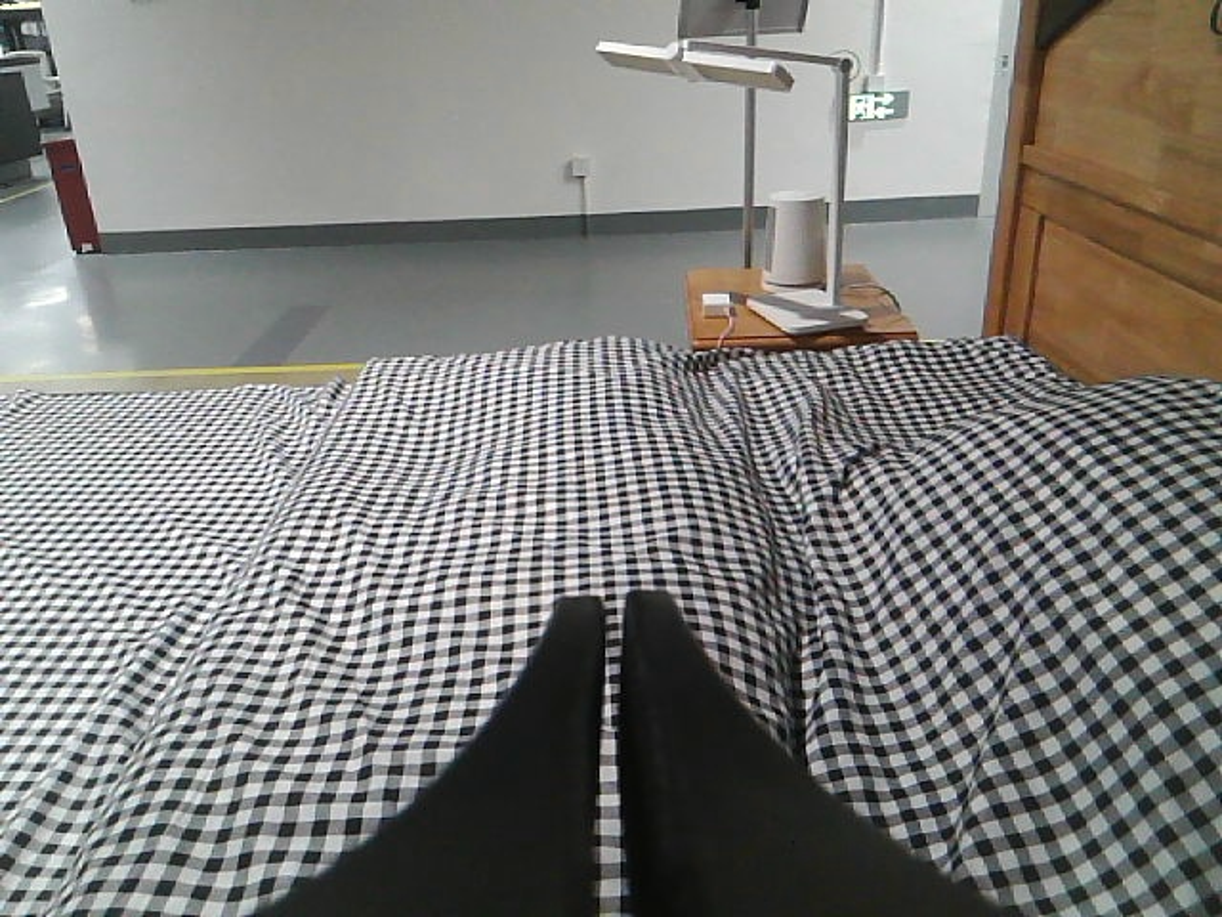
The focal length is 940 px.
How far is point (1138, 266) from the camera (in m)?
1.17
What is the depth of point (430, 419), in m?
1.22
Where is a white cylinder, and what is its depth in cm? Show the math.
Pixel: (797, 234)
Endpoints: (795, 191), (795, 285)
Size in pixels = 285 - 191 = 94 px
Real size ≈ 18.0 cm
Distance = focal length × real size / size in pixels = 940 × 18.0 / 94 = 180.0 cm
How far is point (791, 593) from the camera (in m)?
0.87
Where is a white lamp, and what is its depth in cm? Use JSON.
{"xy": [697, 63], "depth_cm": 129.5}
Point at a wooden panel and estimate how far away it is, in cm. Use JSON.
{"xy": [1117, 213], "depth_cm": 113.1}
